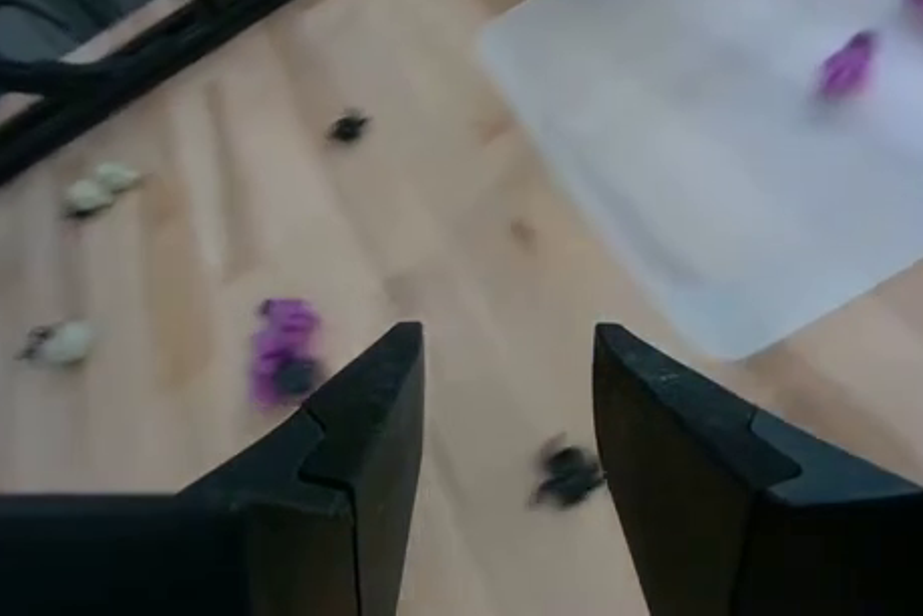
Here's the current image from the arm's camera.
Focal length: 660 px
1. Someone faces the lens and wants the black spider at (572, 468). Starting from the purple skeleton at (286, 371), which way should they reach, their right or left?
left
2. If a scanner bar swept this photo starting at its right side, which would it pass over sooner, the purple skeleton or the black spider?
the black spider
